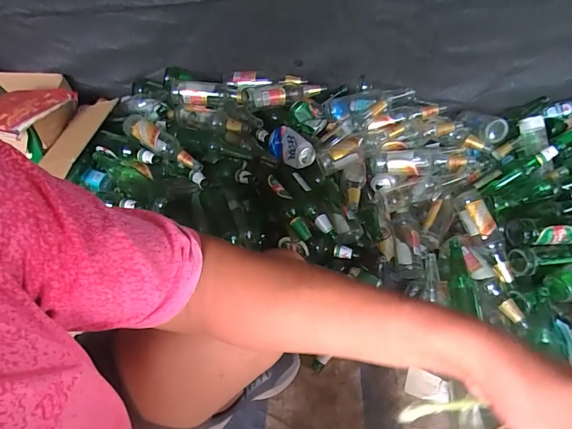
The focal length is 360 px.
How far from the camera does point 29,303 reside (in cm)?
23.6

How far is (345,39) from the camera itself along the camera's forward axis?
1.060 metres

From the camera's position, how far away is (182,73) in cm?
114.6

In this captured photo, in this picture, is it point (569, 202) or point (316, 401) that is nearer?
point (316, 401)

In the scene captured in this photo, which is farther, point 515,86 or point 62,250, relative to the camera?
point 515,86

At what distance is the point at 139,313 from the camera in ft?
0.996

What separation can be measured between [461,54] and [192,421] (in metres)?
1.116

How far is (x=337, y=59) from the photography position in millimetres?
1105

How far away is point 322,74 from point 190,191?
558 millimetres

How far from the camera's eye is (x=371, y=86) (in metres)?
1.120

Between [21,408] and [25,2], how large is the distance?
1.239m

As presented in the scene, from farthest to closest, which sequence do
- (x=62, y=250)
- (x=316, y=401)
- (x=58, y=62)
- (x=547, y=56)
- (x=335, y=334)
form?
(x=58, y=62) → (x=547, y=56) → (x=316, y=401) → (x=335, y=334) → (x=62, y=250)

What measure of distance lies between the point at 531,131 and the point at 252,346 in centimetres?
105.8

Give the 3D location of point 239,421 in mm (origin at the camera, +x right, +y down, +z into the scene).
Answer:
(-100, 446, 778)

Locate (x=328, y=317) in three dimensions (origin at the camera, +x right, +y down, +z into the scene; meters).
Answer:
(0.037, 0.089, 0.311)

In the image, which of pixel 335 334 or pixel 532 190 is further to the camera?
pixel 532 190

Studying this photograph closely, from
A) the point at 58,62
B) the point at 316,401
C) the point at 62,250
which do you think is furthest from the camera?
the point at 58,62

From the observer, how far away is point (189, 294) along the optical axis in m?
0.322

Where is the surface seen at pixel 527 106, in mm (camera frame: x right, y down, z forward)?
(734, -328, 1100)

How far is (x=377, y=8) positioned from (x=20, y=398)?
1.100 metres

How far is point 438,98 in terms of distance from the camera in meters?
1.141

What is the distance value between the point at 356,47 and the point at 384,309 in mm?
962

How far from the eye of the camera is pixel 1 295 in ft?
0.737
